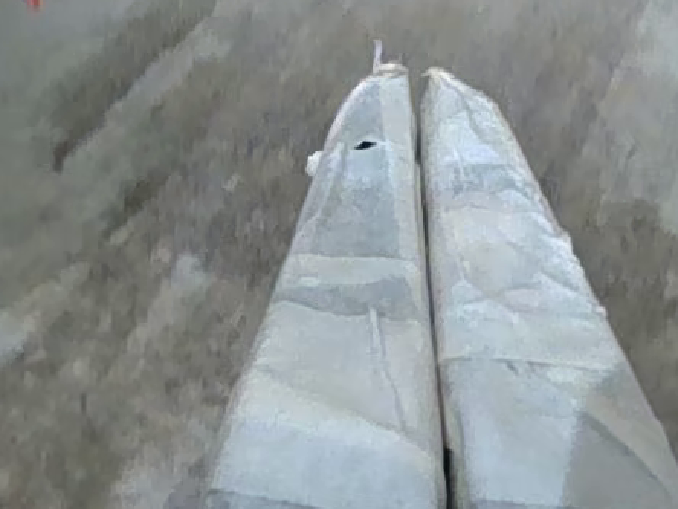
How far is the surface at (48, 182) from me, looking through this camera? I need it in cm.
About 92.2 cm from the camera.

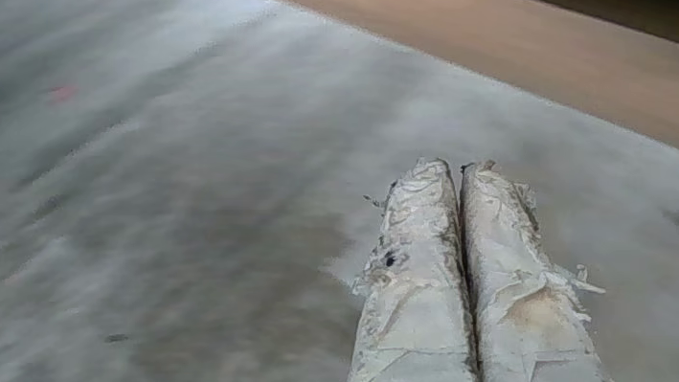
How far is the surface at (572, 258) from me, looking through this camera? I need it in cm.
About 83.9 cm from the camera.

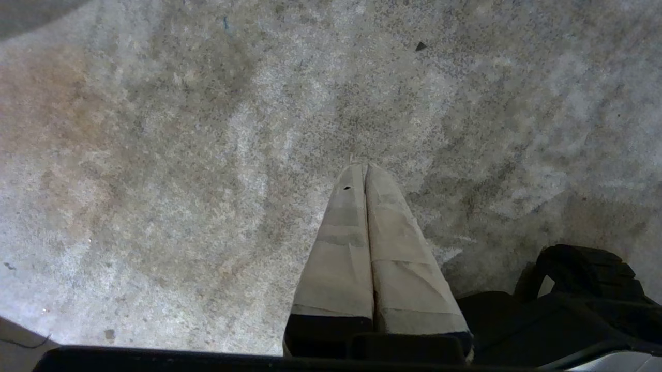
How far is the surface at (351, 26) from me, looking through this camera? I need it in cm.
About 41.9 cm from the camera.

